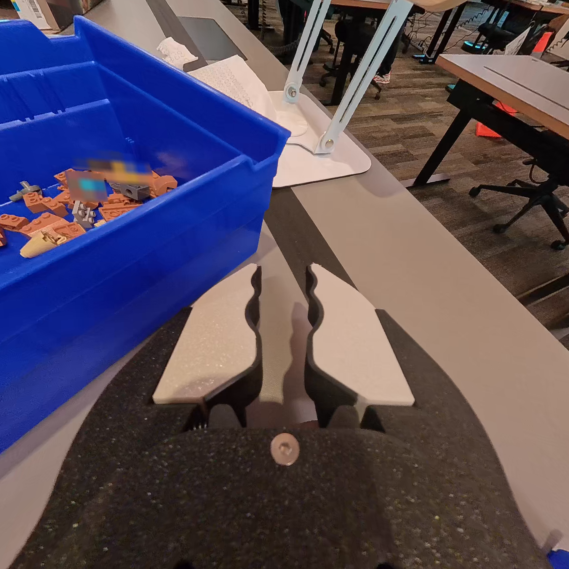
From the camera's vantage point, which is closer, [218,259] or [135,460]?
[135,460]

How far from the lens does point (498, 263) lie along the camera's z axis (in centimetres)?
146.0

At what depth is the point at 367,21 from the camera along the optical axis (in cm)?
204.7

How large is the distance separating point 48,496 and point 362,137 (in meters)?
2.565

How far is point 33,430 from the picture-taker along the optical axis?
13.0cm

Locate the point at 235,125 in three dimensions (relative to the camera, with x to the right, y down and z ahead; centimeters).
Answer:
(-3.0, -9.8, 14.7)

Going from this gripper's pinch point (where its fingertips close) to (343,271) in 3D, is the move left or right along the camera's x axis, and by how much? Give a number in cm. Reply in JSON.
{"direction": "right", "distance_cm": 5.3}

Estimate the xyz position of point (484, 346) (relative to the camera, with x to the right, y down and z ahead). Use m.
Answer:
(0.161, 0.050, 0.192)

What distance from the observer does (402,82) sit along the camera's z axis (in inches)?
116.98

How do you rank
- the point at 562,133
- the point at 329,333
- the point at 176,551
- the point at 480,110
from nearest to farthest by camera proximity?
the point at 176,551 < the point at 329,333 < the point at 562,133 < the point at 480,110

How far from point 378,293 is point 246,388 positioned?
0.167 meters

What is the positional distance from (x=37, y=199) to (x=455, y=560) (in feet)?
1.007

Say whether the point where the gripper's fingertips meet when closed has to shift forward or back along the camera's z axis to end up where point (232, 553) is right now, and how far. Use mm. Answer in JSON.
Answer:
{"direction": "back", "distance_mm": 107}

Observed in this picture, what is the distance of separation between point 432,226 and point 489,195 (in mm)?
2212

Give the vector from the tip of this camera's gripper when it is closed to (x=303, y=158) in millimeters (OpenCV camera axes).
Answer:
(25, -148, 154)

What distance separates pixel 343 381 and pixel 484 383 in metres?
0.176

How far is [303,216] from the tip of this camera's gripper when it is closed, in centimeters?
12.2

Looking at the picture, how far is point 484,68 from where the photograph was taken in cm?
112.0

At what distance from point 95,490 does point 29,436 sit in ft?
0.447

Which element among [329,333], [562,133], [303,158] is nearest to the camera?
[329,333]

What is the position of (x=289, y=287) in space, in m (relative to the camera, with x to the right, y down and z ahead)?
(0.004, 0.002, 0.200)

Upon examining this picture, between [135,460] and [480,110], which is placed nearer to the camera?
[135,460]

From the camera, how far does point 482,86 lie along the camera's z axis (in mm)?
1039

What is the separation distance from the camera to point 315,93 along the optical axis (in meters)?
2.442

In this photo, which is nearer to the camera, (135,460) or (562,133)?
(135,460)

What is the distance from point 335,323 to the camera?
87mm

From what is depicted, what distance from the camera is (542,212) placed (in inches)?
70.81
